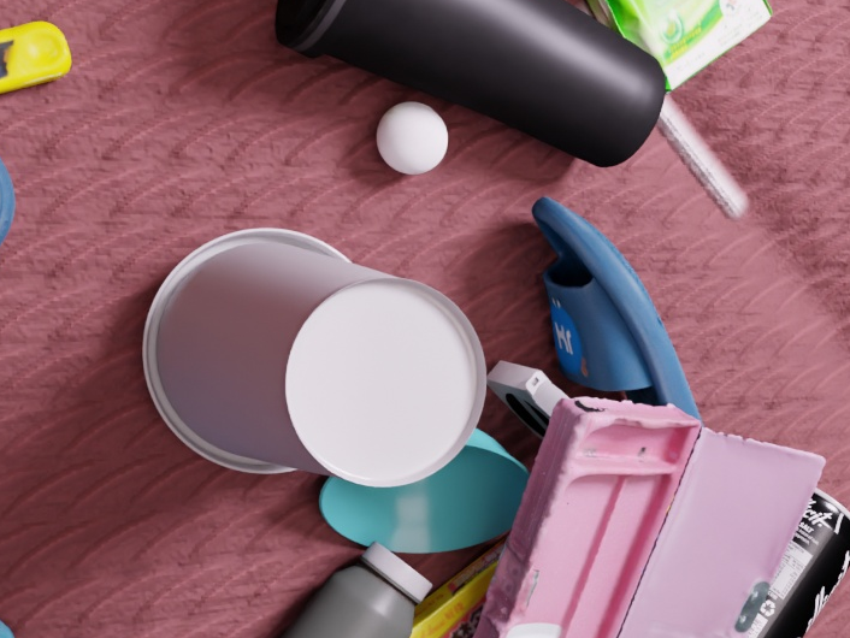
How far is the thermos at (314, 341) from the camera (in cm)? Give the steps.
Opposite edges: (143, 356), (484, 356)
Real size parallel to the image plane ≈ 16.1 cm
Size in pixels = 484 - 143 = 341 px
Focal length ≈ 1100 px
Depth = focal length × real size / size in pixels = 1100 × 16.1 / 341 = 51.9 cm
